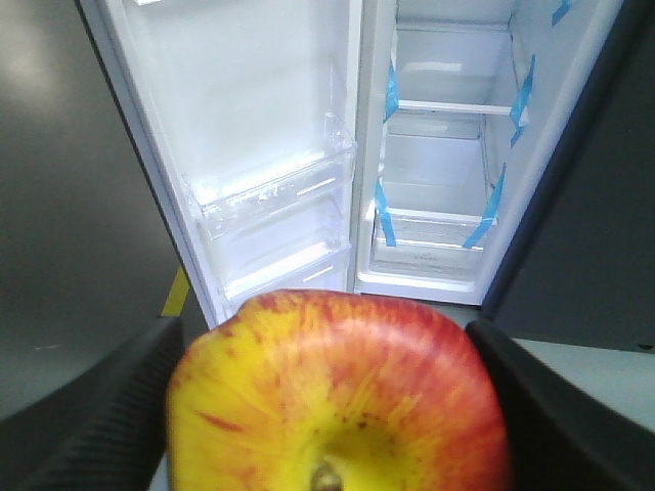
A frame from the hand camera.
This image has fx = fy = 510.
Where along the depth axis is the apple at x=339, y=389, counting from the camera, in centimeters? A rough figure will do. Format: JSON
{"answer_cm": 9}
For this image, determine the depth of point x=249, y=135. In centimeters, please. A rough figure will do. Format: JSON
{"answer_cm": 68}
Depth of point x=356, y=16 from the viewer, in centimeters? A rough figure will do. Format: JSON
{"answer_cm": 60}
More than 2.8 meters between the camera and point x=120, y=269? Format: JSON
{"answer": false}
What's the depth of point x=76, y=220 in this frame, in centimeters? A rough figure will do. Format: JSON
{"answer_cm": 151}
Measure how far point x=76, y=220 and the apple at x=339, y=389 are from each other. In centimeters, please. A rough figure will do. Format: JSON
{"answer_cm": 160}
